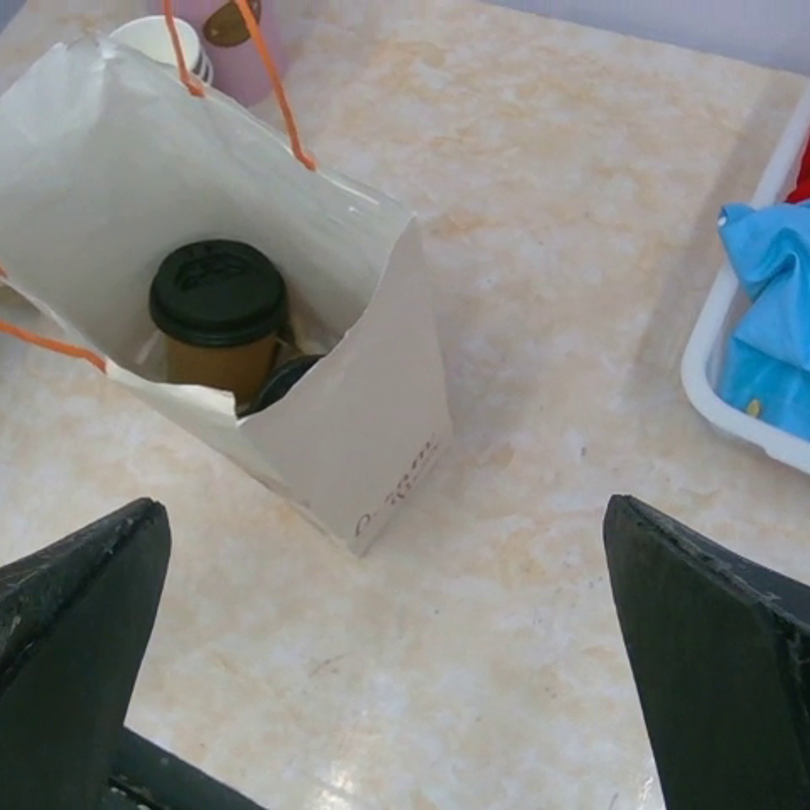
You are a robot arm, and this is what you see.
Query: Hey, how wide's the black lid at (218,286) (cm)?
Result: around 8.5 cm
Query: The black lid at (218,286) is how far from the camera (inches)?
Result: around 18.5 in
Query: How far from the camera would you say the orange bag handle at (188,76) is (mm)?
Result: around 340 mm
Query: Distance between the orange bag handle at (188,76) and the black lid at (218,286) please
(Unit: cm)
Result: around 15.3 cm
